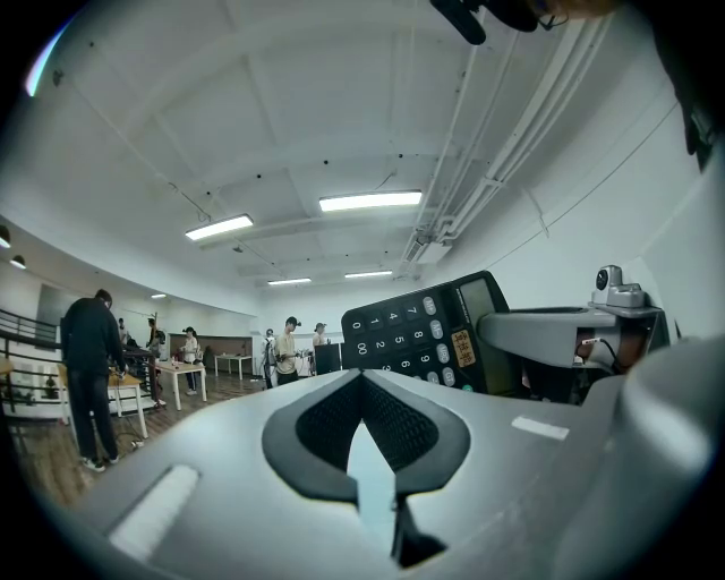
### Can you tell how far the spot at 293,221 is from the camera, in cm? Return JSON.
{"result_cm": 288.7}

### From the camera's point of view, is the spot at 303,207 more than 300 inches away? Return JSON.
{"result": false}

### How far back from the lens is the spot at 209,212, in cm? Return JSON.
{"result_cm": 236.5}

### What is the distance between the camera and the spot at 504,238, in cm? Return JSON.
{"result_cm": 190.5}

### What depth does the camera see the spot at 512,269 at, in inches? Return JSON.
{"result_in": 71.9}

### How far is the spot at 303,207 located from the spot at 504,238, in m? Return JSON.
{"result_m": 3.211}

